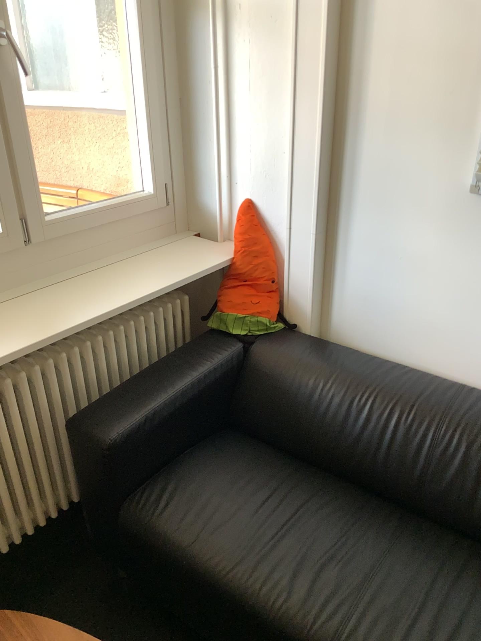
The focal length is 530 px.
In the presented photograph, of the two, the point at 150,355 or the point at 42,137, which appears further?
the point at 42,137

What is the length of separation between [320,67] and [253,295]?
0.80 meters

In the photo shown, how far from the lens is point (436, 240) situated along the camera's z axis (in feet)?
5.30

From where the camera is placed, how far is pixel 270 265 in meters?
2.01

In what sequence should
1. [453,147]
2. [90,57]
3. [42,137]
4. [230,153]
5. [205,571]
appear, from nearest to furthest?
[205,571], [453,147], [230,153], [90,57], [42,137]

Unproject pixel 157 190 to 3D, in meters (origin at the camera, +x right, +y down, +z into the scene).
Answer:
(-0.33, -0.50, 2.16)

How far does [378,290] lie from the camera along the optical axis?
71.5 inches

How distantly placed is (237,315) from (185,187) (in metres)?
0.61

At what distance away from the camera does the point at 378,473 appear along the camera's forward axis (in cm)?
162

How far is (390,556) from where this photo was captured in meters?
1.37

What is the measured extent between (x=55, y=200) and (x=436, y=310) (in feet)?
6.79

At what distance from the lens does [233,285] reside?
6.47 ft

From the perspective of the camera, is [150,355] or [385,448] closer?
[385,448]

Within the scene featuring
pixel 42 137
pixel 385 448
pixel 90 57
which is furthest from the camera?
pixel 42 137

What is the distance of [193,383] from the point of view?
5.92ft

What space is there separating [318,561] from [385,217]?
40.7 inches

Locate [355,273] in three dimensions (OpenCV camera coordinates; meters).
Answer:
(0.41, -0.14, 1.85)

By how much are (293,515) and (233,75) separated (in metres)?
1.46

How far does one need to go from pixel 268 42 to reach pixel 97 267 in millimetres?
957

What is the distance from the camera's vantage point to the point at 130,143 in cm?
224

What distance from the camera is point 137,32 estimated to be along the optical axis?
1972 millimetres

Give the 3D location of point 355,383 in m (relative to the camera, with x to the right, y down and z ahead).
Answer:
(0.38, 0.23, 1.72)

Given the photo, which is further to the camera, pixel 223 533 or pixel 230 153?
pixel 230 153
